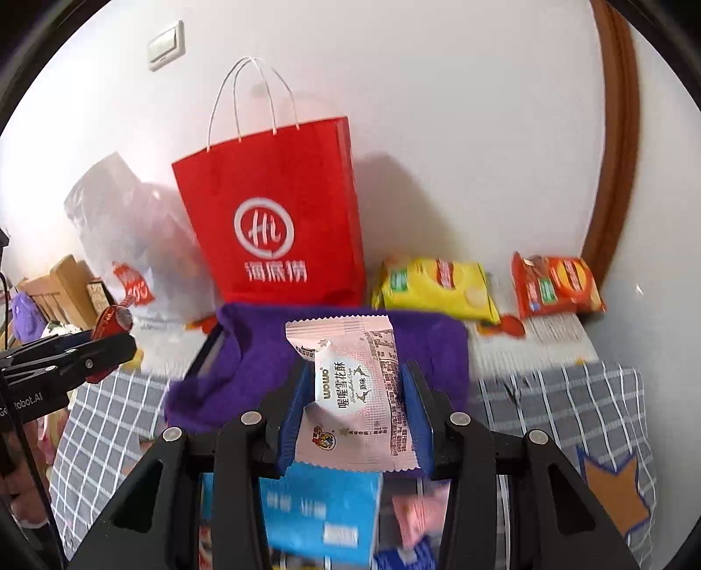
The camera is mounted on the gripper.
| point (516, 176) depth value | 14.0 inches |
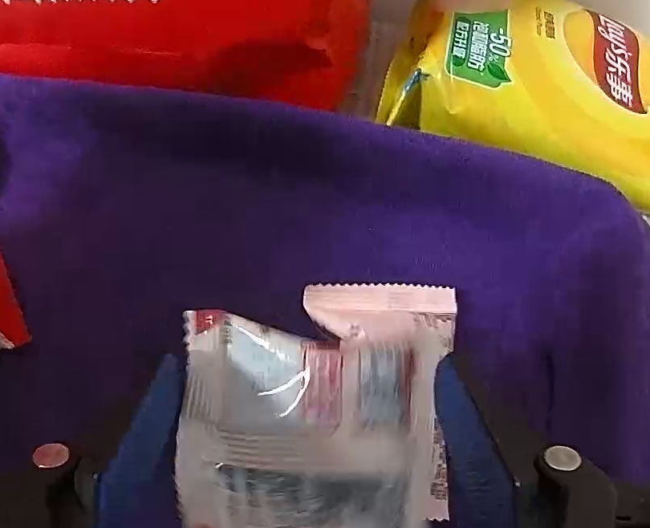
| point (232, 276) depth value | 7.2 inches |
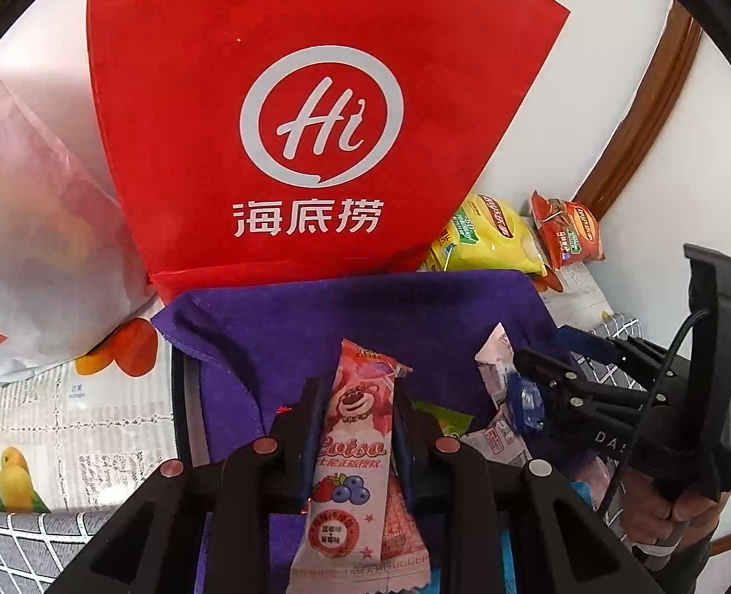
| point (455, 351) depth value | 10.2 inches |
